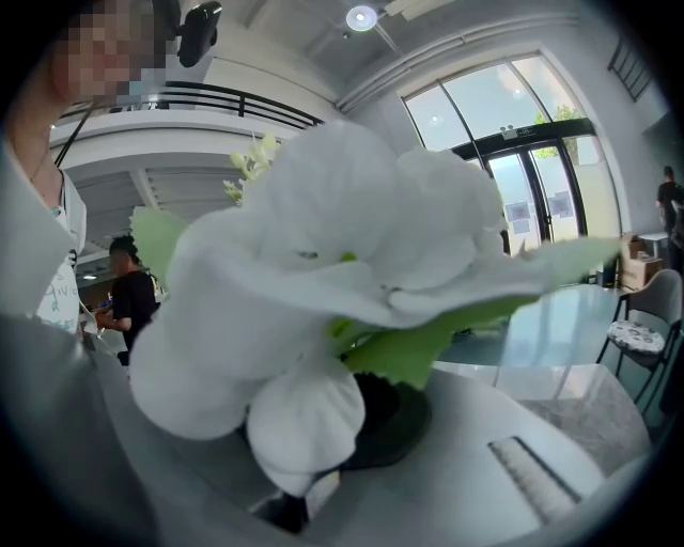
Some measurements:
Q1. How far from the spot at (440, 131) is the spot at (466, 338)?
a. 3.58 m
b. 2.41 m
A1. a

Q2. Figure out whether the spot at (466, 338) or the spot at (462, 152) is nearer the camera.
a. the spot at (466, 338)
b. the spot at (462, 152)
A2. a

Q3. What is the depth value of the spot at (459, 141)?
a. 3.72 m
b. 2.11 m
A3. b

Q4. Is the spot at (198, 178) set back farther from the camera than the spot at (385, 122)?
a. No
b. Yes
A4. a

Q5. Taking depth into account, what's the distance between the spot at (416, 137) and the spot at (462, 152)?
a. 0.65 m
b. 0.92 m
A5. b

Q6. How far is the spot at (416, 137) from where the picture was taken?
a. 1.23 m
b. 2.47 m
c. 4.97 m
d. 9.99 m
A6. b

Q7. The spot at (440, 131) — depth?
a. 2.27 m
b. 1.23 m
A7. a

